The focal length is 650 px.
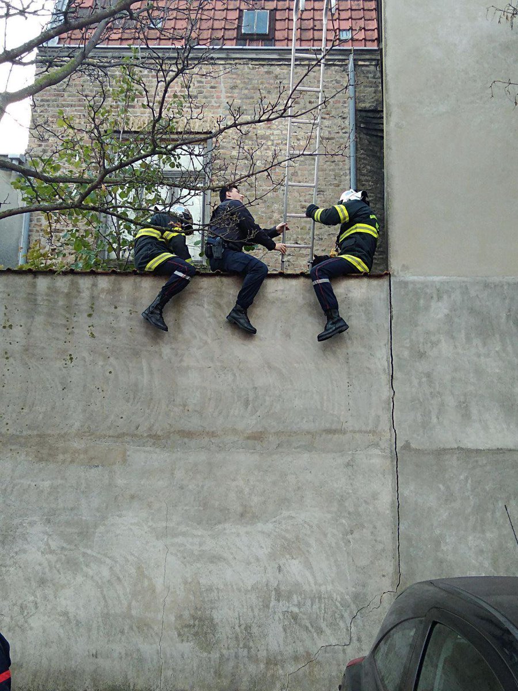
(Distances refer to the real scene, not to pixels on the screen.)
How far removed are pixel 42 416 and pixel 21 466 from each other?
1.65 feet

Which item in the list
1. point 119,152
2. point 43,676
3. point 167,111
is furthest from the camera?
point 167,111

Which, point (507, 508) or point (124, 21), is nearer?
point (507, 508)

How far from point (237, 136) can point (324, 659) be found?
7.56 m

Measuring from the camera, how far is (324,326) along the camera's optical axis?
6.33 m

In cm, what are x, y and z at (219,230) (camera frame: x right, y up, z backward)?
(-42, 123, -693)

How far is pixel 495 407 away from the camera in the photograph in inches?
240

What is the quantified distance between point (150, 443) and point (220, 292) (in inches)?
63.5

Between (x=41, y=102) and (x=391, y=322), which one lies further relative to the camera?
(x=41, y=102)

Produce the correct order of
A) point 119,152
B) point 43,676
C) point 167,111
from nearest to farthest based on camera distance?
point 43,676 < point 119,152 < point 167,111

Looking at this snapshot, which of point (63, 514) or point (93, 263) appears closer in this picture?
point (63, 514)

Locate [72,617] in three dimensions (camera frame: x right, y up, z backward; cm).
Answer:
(-165, -240, -575)

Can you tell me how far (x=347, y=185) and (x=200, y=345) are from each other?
4824 mm

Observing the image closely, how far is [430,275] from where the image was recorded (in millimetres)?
6438

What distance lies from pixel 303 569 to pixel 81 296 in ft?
10.9

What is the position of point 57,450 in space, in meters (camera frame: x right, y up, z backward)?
(-1.89, -0.99, -6.11)

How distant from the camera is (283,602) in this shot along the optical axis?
5.73m

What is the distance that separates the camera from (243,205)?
6750 millimetres

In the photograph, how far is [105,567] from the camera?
583cm

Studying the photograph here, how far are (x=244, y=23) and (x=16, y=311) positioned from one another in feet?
23.2

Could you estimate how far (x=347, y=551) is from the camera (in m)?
5.82

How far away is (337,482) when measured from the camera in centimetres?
598

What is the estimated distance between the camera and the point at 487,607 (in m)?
2.59
